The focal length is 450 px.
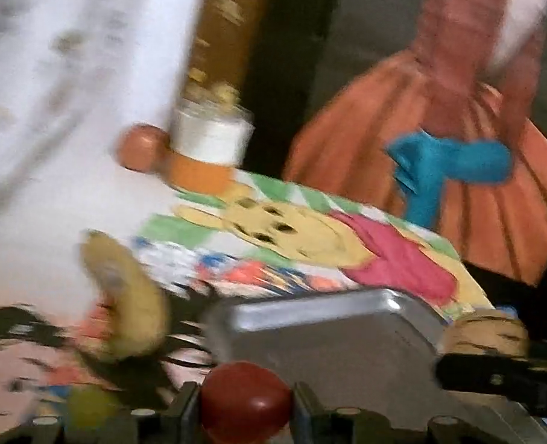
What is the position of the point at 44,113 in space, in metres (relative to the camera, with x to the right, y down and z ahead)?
(-0.182, -0.094, 0.323)

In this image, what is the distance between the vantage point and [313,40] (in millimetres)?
740

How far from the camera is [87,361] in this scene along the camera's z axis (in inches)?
9.19

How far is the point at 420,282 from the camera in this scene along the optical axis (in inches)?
18.11

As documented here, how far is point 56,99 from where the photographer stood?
1.094 feet

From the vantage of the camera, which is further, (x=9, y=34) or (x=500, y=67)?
(x=500, y=67)

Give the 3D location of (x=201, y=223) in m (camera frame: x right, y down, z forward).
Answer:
(-0.073, 0.001, 0.449)

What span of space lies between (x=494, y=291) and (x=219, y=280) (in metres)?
0.740

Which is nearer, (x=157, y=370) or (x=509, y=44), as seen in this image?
(x=157, y=370)

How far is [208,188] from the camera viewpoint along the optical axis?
0.521m

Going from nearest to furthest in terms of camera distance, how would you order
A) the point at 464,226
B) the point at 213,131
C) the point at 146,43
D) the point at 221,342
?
1. the point at 221,342
2. the point at 213,131
3. the point at 146,43
4. the point at 464,226

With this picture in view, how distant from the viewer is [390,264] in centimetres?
48.1

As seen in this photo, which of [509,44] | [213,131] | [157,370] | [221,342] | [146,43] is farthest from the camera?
[509,44]

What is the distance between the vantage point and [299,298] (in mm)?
338

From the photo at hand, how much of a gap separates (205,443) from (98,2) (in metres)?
0.361

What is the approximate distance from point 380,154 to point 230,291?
0.540 metres

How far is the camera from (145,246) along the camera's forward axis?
37.4 cm

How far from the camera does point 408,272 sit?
47.7 centimetres

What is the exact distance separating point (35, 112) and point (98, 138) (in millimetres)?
202

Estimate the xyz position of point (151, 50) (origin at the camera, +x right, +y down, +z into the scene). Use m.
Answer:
(-0.158, -0.236, 0.557)

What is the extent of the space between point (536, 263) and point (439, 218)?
0.259 metres

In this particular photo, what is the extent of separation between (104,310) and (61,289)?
3.9 cm

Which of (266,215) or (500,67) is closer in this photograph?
(266,215)
